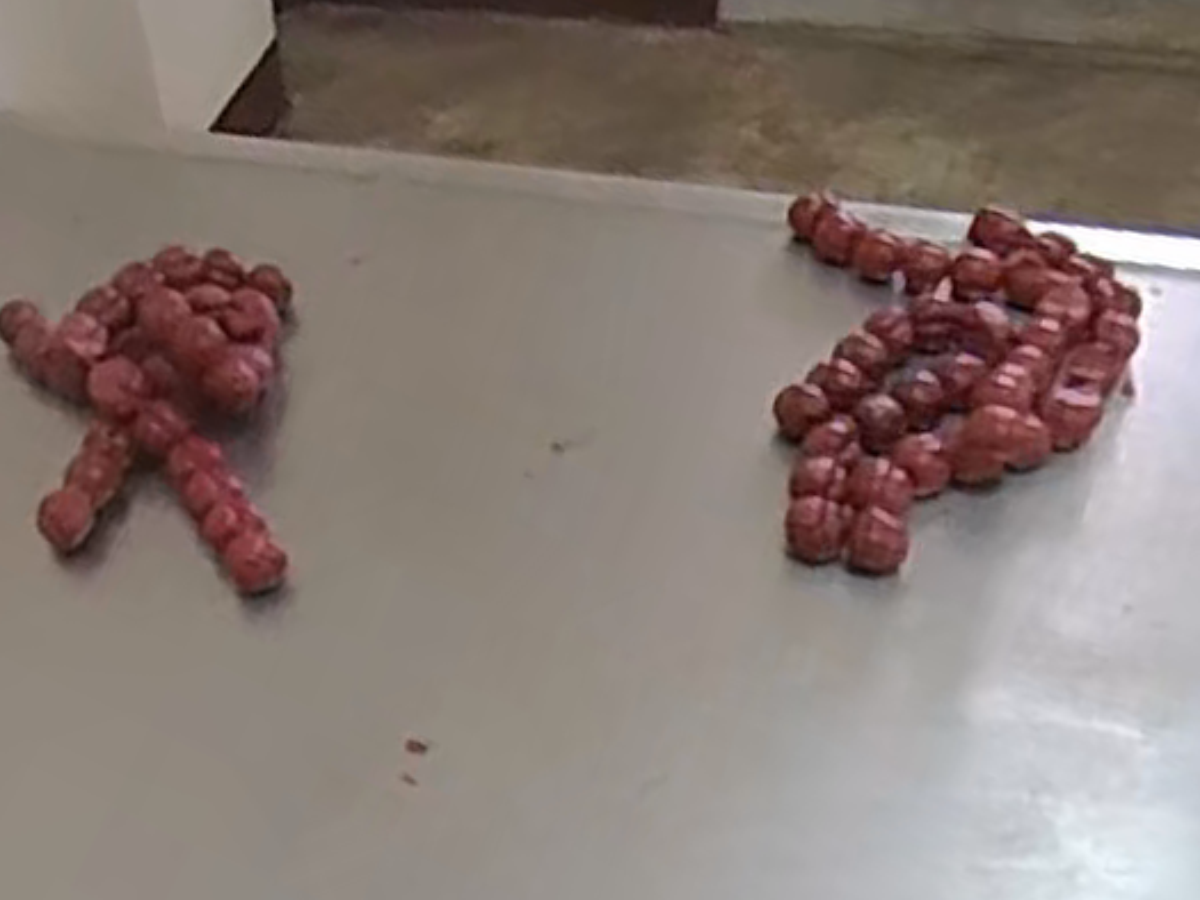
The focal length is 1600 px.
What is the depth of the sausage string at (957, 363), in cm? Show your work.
Edge pixels: (825, 196), (825, 566)
Physical size ~ 23.3 cm
Size in pixels = 566 - 196 = 370 px
Depth = focal length * physical size / size in pixels = 1600 * 23.3 / 370 = 100.8 cm
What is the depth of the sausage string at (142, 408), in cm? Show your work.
Edge pixels: (237, 256), (239, 594)
Physical size ~ 21.4 cm
Size in pixels = sqrt((239 - 237)**2 + (594 - 256)**2) = 338 px
Depth = focal length * physical size / size in pixels = 1600 * 21.4 / 338 = 101.3 cm
